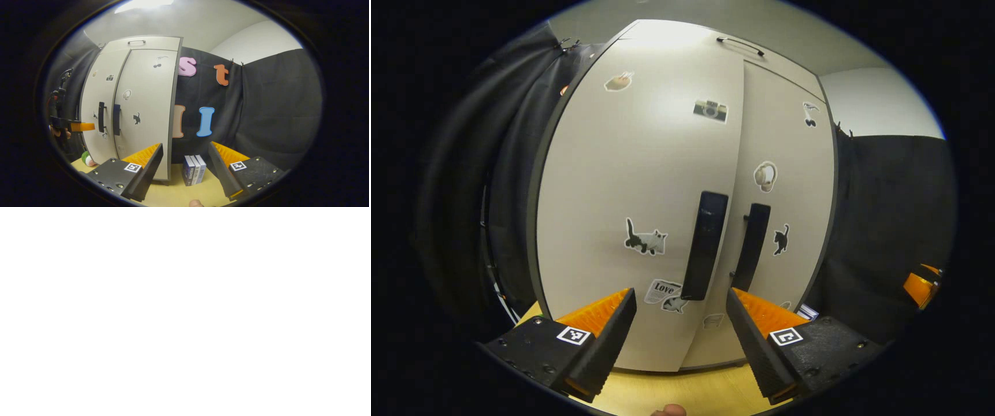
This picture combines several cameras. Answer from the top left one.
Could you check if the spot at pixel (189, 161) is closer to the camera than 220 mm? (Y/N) N
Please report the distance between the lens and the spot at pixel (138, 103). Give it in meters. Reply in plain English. The spot at pixel (138, 103) is at a depth of 0.339 m.
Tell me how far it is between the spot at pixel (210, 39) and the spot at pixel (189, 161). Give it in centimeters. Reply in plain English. The Euclidean distance from the spot at pixel (210, 39) to the spot at pixel (189, 161) measures 222.9 cm.
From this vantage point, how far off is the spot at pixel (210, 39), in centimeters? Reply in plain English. Measured from the camera, the spot at pixel (210, 39) is 141.9 cm away.
